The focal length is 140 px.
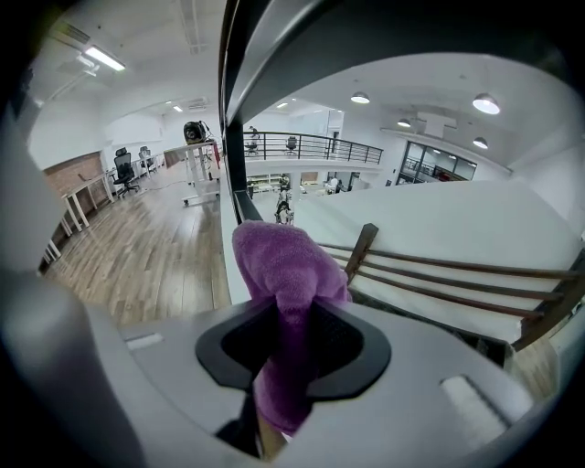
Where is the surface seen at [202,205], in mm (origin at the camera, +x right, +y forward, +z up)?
(-1207, 1579, 319)

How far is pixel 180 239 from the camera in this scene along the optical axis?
3.337 ft

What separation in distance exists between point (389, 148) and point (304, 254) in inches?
336.07

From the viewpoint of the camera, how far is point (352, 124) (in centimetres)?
473.5

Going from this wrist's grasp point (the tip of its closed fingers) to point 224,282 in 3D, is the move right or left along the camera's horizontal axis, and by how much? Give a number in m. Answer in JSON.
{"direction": "left", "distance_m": 0.416}

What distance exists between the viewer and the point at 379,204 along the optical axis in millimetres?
1420

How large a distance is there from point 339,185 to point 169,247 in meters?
8.752

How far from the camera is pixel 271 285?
88 mm

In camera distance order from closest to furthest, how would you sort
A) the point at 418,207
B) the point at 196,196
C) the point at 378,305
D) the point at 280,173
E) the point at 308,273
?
the point at 308,273 → the point at 418,207 → the point at 378,305 → the point at 196,196 → the point at 280,173

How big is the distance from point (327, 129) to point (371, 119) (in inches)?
85.31

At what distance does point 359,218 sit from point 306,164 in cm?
359.6

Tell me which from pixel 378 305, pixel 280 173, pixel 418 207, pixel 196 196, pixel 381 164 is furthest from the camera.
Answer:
pixel 381 164

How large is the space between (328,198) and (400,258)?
140.6cm

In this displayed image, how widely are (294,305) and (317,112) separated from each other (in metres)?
7.945

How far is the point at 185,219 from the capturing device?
4.208ft

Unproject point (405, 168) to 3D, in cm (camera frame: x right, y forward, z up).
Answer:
(560.5, 555.3, 311.1)

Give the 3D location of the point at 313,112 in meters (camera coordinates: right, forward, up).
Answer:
(0.901, 5.694, 5.914)

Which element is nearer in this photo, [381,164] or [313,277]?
[313,277]

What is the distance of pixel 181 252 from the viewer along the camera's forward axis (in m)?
0.901

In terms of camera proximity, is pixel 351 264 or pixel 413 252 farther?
pixel 351 264

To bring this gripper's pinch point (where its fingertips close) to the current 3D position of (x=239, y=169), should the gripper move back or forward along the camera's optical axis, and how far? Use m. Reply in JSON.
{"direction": "forward", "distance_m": 0.180}

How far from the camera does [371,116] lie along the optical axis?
15.448 ft

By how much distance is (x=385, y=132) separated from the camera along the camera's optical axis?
5.349 meters

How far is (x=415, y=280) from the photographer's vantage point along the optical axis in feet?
3.619

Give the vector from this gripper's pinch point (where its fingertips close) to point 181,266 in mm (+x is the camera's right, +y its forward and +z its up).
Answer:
(-801, 689, -208)

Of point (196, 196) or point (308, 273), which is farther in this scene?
point (196, 196)

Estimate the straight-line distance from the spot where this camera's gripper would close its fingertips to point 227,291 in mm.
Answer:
763
